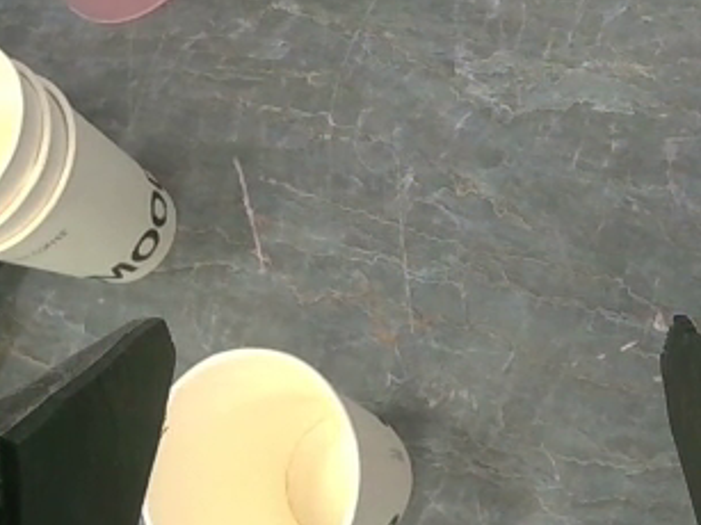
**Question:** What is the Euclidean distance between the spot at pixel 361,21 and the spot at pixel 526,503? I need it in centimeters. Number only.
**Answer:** 26.9

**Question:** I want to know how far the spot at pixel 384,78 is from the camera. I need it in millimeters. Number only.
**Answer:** 479

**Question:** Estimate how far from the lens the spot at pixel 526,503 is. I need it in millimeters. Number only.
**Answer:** 398

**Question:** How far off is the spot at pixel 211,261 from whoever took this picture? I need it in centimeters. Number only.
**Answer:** 48.8

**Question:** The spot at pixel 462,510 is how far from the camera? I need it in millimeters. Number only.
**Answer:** 407

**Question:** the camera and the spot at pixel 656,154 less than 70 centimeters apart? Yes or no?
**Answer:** yes

